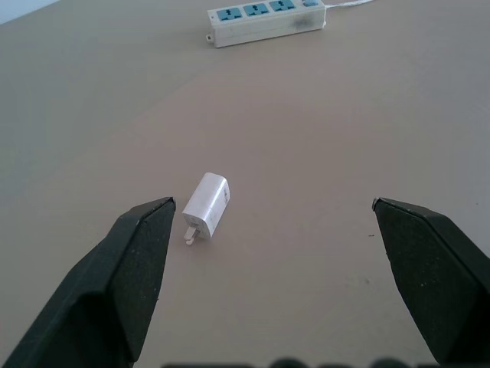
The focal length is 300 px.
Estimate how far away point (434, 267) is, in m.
0.070
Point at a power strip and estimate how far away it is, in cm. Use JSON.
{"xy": [264, 19], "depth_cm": 43.9}
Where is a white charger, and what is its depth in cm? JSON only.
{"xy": [203, 211], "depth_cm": 22.7}
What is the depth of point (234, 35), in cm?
44.6
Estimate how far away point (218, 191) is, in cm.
24.0
